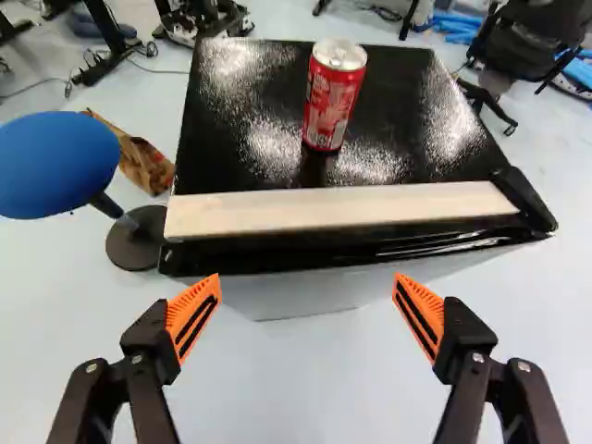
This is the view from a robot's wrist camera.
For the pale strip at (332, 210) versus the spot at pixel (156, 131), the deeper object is the spot at pixel (156, 131).
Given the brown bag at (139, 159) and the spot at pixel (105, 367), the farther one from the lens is the brown bag at (139, 159).
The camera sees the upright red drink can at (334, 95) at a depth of 23.3 cm.
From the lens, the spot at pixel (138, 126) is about 132.3 cm away.
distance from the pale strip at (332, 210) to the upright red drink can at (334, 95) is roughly 12.2 cm
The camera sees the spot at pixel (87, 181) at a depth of 50.6 cm.
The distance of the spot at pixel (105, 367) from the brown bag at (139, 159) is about 109.1 cm.
